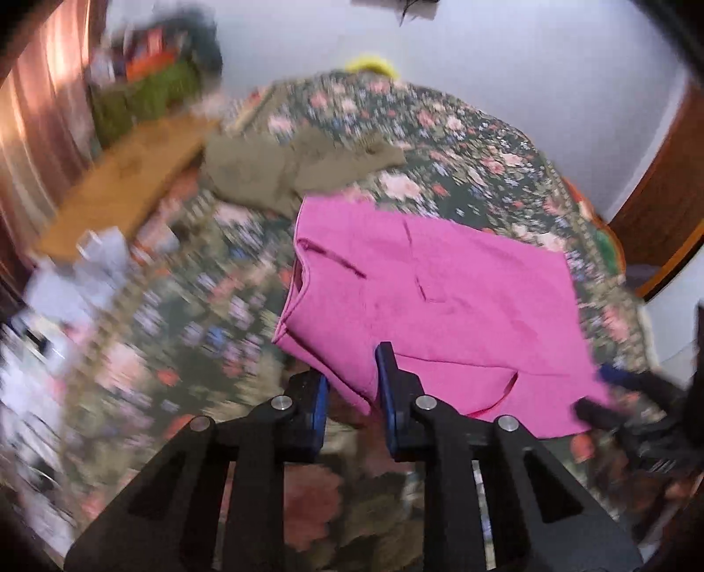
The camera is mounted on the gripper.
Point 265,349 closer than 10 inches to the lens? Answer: Yes
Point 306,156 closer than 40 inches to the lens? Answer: Yes
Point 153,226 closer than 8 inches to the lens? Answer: No
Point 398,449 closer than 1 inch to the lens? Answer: No
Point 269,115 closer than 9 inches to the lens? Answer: No
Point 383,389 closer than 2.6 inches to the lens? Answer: No
